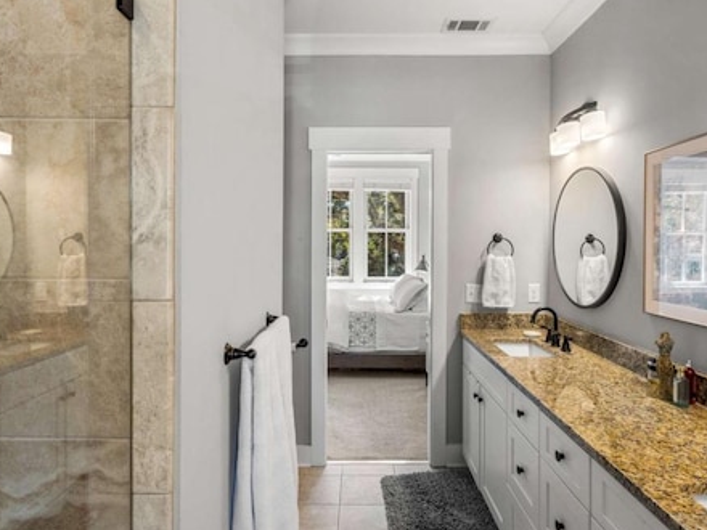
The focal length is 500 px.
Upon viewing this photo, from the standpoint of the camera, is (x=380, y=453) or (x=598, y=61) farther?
(x=380, y=453)

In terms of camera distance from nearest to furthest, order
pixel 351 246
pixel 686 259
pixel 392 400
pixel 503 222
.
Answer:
pixel 686 259, pixel 503 222, pixel 392 400, pixel 351 246

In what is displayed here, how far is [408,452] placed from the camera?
11.4 ft

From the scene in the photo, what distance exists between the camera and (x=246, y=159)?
1.61m

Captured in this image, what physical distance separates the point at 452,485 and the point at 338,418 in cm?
127

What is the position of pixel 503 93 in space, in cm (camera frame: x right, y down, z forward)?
(96, -110, 319)

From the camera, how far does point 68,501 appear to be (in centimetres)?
92

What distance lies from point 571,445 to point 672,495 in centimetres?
46

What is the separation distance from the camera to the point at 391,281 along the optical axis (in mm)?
6594

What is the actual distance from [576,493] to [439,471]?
5.66 feet

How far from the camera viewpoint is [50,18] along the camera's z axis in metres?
0.84

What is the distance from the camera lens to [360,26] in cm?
298

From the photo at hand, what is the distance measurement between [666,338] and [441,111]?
191cm

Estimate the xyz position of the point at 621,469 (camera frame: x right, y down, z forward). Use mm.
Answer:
(653, 498, 1279)

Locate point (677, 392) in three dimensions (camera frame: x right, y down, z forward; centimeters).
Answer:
(111, 44, 180)

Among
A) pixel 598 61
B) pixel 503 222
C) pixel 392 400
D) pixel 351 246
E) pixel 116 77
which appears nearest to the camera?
pixel 116 77

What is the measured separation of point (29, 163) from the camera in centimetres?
81

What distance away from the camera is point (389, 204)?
21.8 ft

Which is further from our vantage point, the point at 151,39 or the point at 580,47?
the point at 580,47

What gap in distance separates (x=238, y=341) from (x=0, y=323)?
770 mm

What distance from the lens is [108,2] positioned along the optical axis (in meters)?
0.89

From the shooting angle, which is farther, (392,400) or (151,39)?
(392,400)

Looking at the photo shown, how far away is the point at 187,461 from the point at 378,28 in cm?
272
